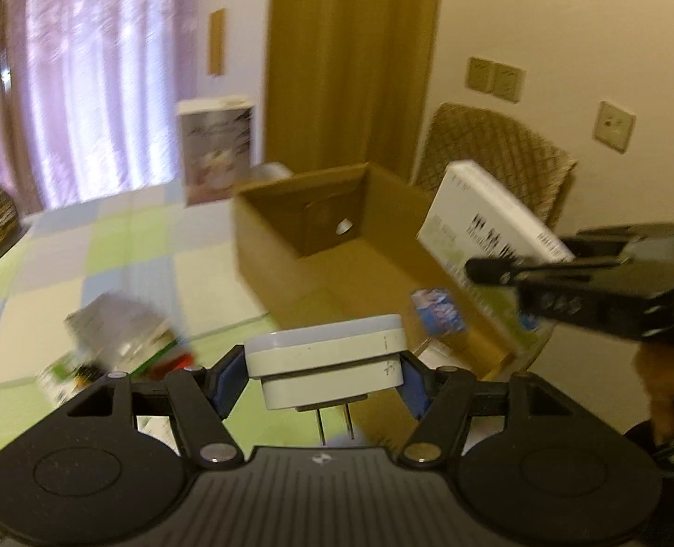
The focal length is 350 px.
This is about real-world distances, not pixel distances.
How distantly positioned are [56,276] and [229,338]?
0.316 m

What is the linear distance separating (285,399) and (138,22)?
5.051ft

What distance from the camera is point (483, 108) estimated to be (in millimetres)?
784

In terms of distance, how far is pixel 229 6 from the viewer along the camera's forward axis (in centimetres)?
73.9

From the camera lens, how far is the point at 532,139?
650mm

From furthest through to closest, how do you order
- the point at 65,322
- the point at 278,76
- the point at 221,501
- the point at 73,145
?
the point at 73,145 > the point at 278,76 > the point at 65,322 > the point at 221,501

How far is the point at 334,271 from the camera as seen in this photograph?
1.622 feet

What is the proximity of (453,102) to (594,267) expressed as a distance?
89.9 centimetres

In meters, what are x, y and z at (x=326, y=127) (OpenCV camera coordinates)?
(-0.025, -0.367, 0.820)

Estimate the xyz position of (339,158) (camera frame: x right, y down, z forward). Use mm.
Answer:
(9, -307, 900)

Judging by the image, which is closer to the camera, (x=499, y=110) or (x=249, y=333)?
(x=249, y=333)

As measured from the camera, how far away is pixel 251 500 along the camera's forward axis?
0.048 metres

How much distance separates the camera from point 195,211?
23.35 inches

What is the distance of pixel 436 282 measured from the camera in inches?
17.90

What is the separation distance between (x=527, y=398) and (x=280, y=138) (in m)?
0.800

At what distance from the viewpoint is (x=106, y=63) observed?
981 mm

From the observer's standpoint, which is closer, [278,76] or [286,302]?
[286,302]

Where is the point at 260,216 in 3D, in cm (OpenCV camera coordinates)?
(-9.5, -7.1, 42.8)

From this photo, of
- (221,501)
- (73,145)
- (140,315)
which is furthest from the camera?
(73,145)

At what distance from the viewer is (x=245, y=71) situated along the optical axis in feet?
2.474

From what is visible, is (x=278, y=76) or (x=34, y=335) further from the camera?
(x=278, y=76)

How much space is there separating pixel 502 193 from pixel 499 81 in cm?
73.4

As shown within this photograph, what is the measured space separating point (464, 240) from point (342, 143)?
73.5 centimetres
